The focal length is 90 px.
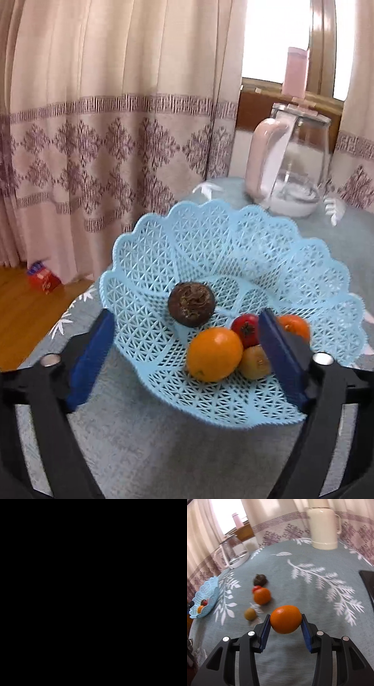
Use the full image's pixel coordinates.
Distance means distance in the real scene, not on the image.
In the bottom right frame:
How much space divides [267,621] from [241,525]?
0.75 meters

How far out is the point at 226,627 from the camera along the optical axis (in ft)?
0.60

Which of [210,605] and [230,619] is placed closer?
[230,619]

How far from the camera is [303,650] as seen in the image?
0.11 meters

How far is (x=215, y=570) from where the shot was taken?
0.69m

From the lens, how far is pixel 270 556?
37.9cm

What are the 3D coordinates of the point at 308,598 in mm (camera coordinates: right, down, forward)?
(56, 11, 172)

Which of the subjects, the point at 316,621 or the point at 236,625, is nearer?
the point at 316,621

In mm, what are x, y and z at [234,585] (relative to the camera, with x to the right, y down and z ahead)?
(-180, -26, 310)

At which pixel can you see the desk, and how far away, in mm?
(315,599), 164 mm

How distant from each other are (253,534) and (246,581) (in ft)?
1.55

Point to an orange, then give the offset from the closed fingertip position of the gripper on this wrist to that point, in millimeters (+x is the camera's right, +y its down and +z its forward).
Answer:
(285, 619), offset (-3, -8, -32)

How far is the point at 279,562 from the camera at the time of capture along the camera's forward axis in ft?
1.01

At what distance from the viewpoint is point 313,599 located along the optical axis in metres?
0.17

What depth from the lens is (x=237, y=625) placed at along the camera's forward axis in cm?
18.1

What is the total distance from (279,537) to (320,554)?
38.1 centimetres

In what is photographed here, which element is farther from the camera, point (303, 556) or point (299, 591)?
point (303, 556)

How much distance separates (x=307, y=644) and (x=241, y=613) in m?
0.18

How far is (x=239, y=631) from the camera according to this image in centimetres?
16.8
